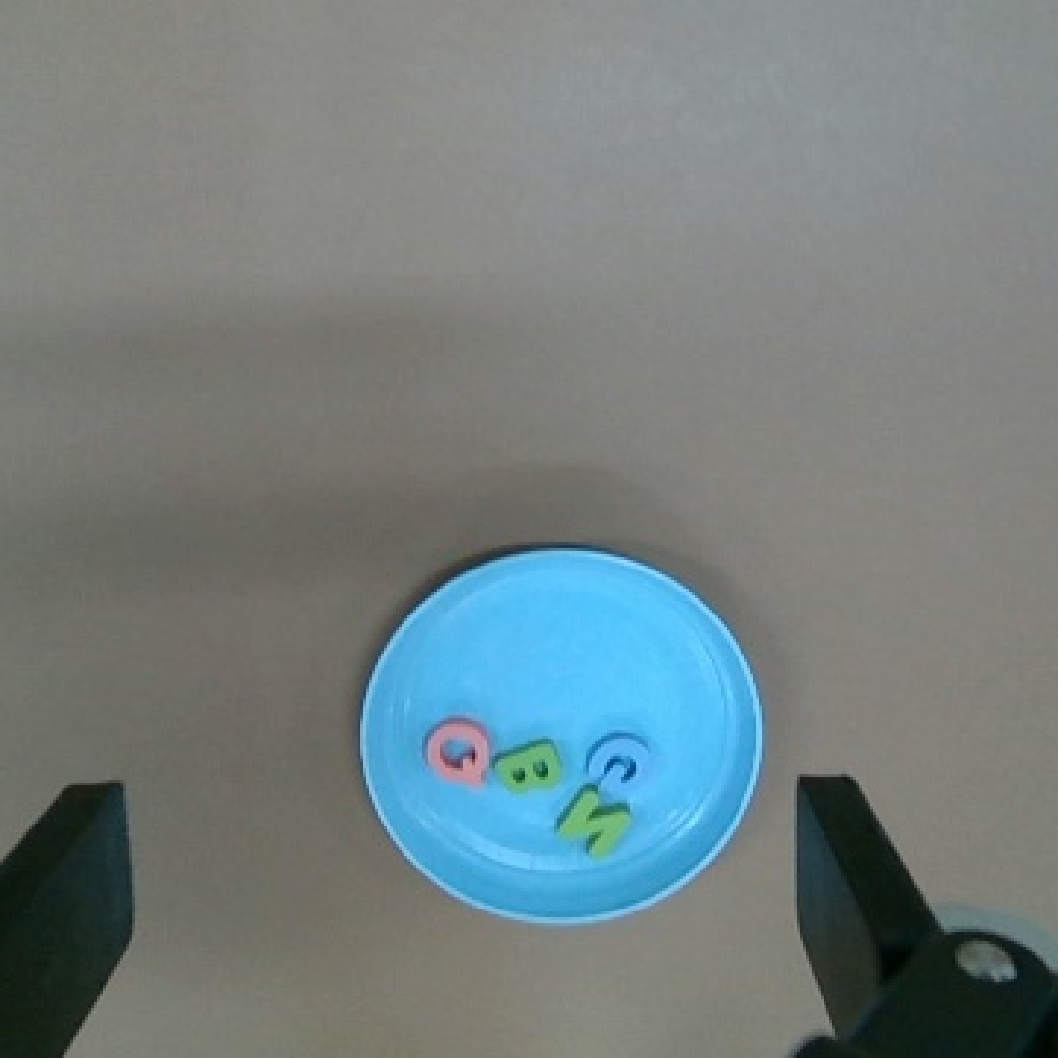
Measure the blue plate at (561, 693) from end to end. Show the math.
Physical span ≈ 19.9 cm
Edges: (361, 737), (763, 737)
Apparent span = 763 - 361 = 402 px
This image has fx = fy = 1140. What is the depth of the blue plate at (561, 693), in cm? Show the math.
Distance from the camera = focal length · physical span / apparent span = 1140 · 19.9 / 402 = 56.4 cm
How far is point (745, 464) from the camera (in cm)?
56.2
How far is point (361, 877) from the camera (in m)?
0.597
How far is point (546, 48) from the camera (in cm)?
52.9
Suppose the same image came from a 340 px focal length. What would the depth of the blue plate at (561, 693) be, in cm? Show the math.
Distance from the camera = focal length · physical span / apparent span = 340 · 19.9 / 402 = 16.8 cm
